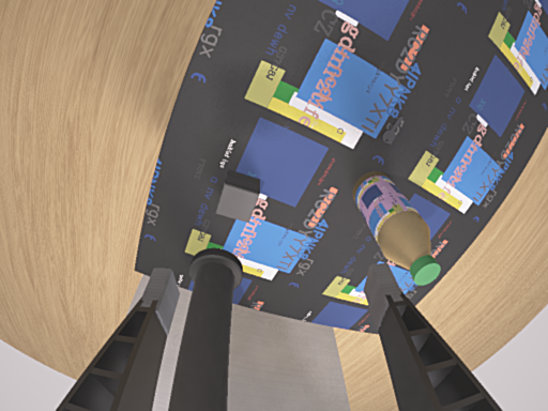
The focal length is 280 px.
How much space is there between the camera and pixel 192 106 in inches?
12.76

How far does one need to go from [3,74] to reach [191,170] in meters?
1.701

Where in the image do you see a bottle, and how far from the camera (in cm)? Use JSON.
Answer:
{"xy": [396, 226], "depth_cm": 27.6}

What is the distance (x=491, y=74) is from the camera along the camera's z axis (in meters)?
0.299

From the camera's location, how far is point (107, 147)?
4.064 feet

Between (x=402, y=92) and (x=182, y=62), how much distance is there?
1.051m

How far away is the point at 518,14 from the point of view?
0.242 metres

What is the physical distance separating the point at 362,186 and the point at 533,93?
0.375 meters

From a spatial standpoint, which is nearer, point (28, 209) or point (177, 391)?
point (177, 391)

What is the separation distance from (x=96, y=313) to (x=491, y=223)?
10.518 ft

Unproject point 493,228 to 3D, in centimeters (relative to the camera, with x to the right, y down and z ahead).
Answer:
(163.8, 17.1, 163.1)

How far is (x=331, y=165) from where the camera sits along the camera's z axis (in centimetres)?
37.3

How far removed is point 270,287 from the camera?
0.489 metres

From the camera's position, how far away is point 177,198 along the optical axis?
1.278ft

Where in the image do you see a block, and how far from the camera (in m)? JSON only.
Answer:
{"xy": [239, 196], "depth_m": 0.341}

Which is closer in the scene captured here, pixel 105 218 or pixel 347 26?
pixel 347 26

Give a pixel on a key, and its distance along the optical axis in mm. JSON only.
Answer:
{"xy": [391, 132], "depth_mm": 346}

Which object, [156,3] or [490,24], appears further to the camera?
[156,3]

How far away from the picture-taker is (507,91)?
31.1cm

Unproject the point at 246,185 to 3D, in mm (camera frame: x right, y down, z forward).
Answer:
(-34, -25, 348)
